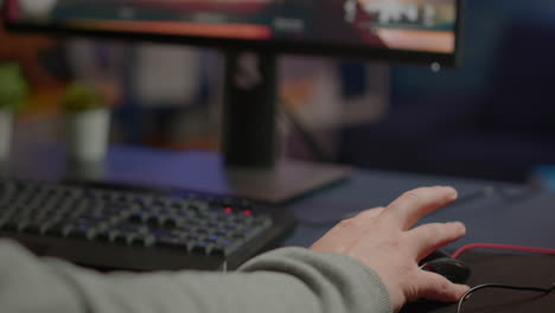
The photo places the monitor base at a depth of 1.49 meters.
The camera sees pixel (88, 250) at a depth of 1.20 meters.
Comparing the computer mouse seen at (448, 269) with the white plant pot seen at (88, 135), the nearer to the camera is the computer mouse.
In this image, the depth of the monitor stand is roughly 1.56 meters.
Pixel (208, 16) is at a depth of 1.50 meters.
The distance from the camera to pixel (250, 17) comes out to 1.47 meters.
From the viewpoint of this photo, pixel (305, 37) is 1.45 meters away.
